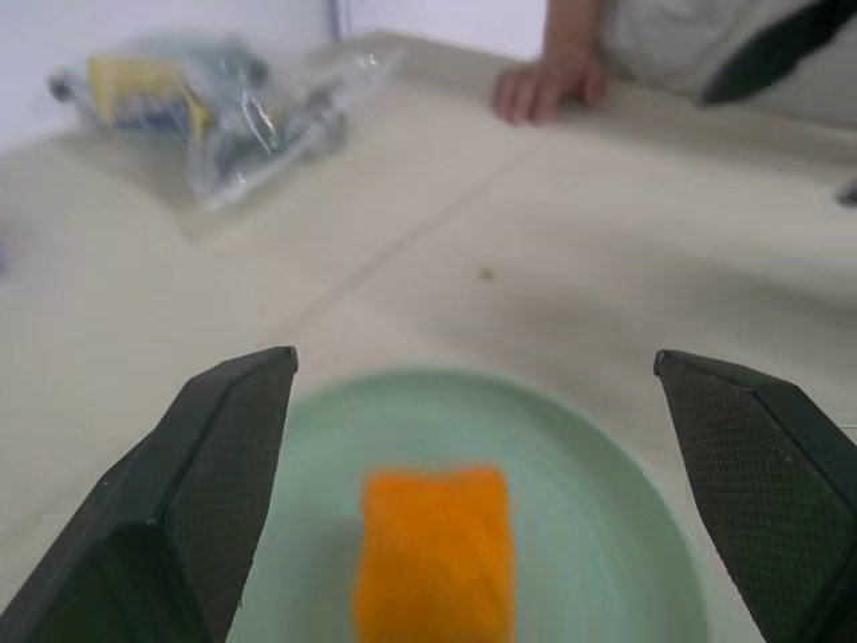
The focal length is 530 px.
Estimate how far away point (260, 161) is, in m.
0.439
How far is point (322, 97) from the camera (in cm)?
46.6
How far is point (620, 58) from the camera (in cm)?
65.2
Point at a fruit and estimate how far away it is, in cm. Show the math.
Position in the image: (435, 549)
Edges: (362, 555), (514, 555)
Apparent size = 514 − 362 = 152 px
True size ≈ 4.8 cm
Distance from the camera = focal length × true size / apparent size = 530 × 4.8 / 152 = 16.7 cm
